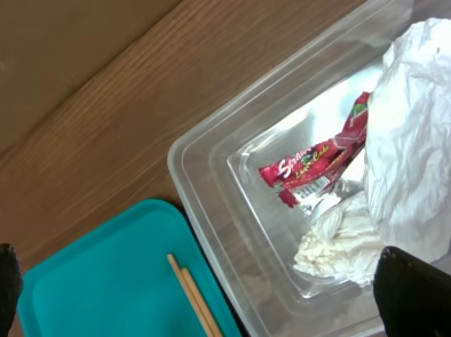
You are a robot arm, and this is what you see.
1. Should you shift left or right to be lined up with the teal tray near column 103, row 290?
left
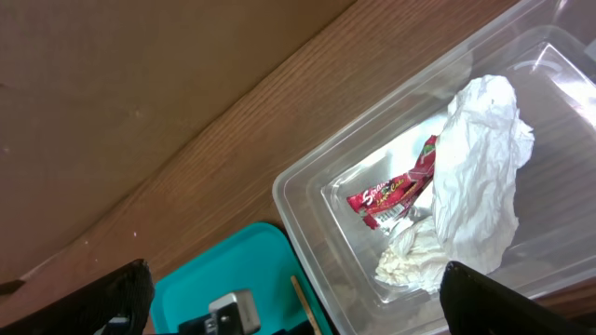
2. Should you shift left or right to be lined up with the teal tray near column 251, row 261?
left
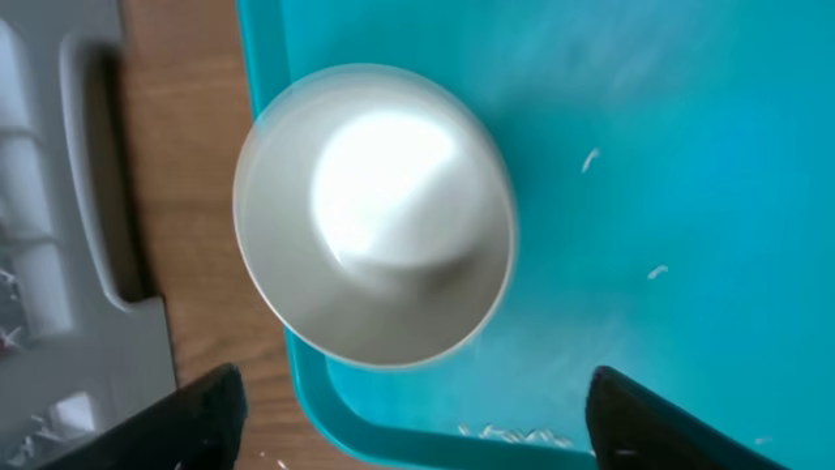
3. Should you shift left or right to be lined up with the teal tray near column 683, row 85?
right
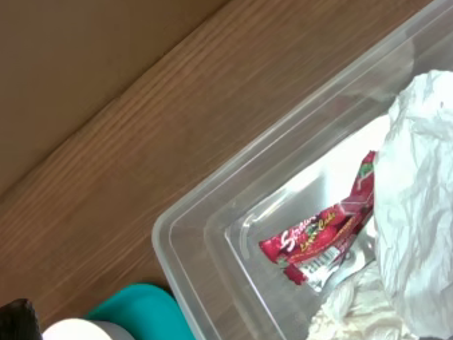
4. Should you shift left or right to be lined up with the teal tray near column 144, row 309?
left
